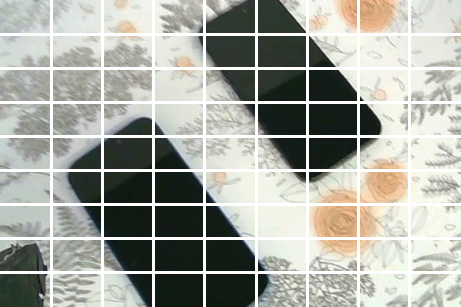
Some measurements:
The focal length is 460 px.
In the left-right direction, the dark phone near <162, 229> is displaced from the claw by 2.3 inches to the left.
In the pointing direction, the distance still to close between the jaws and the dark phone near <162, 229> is 6.3 inches.
